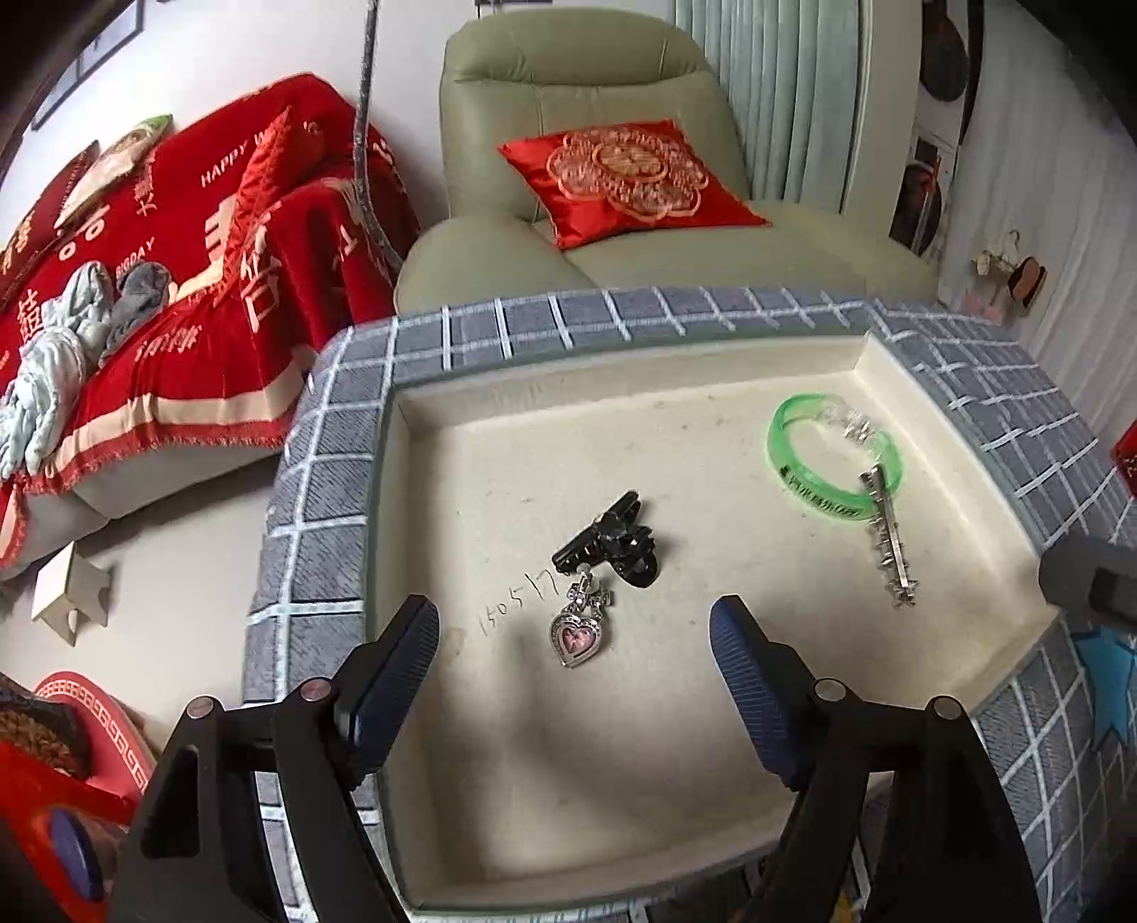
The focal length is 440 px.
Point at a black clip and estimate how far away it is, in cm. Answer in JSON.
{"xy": [613, 539], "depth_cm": 15.3}
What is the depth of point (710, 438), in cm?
20.7
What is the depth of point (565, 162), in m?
0.66
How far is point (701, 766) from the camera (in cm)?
11.7
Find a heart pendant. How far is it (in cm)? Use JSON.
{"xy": [574, 636], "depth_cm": 14.4}
